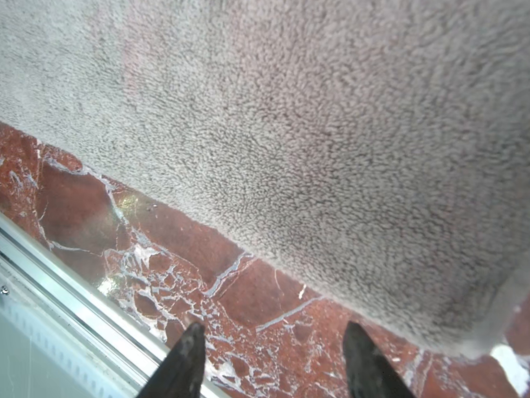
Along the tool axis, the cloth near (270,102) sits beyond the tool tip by 6 centimetres.
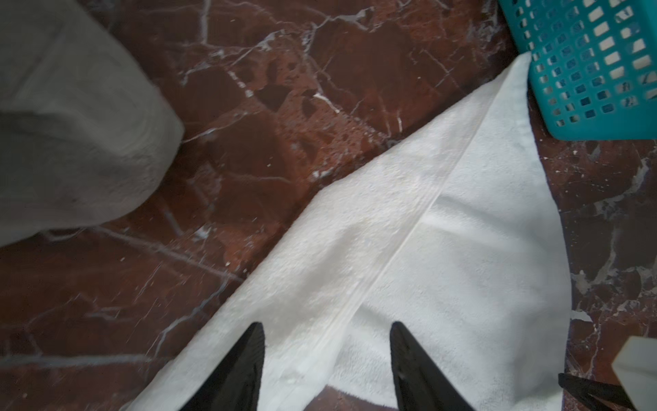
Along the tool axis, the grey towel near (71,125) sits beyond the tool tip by 6 centimetres.
